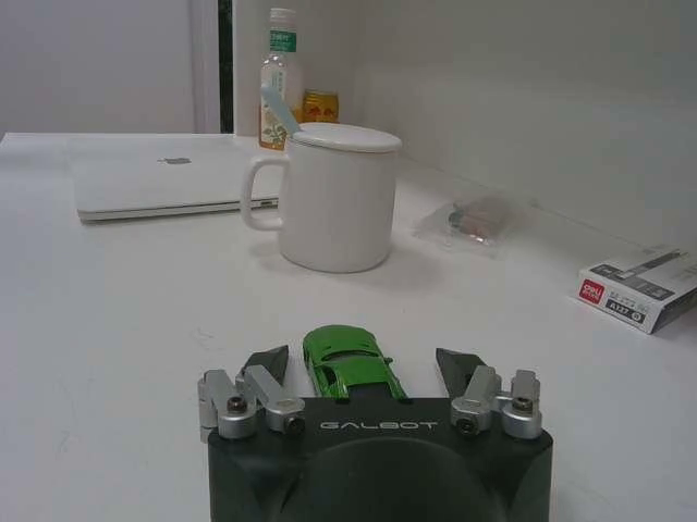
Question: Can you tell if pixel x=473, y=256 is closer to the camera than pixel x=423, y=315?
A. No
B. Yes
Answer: A. No

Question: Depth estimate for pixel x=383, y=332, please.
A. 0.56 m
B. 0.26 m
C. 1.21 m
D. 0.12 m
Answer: B. 0.26 m

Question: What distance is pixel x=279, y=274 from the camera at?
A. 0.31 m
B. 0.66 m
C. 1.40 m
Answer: A. 0.31 m

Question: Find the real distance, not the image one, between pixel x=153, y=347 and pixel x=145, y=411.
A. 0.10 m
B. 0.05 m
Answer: B. 0.05 m

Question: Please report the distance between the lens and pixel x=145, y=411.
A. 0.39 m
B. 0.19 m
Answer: B. 0.19 m

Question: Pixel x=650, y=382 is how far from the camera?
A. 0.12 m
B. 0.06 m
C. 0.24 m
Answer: C. 0.24 m

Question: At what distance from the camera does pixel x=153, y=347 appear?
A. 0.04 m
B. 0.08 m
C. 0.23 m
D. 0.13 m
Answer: C. 0.23 m

